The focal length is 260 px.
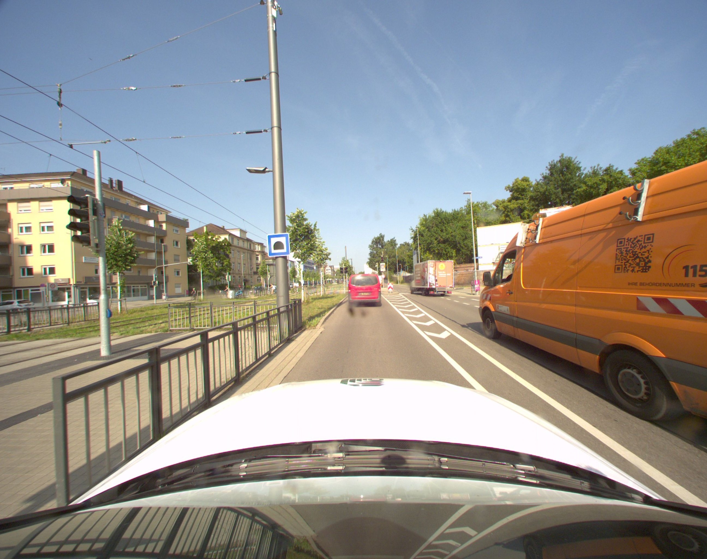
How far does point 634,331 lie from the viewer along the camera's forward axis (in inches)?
111

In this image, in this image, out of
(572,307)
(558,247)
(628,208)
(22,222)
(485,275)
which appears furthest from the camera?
(22,222)

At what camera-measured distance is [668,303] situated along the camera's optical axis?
8.18 ft

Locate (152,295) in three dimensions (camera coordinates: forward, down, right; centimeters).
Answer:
(4650, 300, -3627)

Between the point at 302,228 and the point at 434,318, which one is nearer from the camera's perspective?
the point at 434,318

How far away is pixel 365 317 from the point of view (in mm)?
10656

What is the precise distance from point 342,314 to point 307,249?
6843mm

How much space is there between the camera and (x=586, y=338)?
3.47 m

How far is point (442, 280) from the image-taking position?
2201 centimetres

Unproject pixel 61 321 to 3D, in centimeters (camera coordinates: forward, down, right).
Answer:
(1351, 219, -1517)

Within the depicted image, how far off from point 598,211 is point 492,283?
286 cm

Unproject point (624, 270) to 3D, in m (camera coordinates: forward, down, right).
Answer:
(2.97, -0.09, 2.99)

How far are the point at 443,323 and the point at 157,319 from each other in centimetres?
1383

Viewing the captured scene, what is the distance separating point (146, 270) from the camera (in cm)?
4527

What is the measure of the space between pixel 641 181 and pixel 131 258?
2291 cm

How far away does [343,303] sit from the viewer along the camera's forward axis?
17.5 metres

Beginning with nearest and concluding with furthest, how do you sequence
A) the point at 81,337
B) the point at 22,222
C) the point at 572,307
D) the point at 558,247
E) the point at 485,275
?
1. the point at 572,307
2. the point at 558,247
3. the point at 485,275
4. the point at 81,337
5. the point at 22,222

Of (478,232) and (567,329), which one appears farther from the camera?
(478,232)

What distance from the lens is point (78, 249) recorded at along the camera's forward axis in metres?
34.5

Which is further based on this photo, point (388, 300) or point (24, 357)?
point (388, 300)

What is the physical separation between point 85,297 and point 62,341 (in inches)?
1575

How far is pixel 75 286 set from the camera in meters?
34.2

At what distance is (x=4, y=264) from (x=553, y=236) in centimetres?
5586
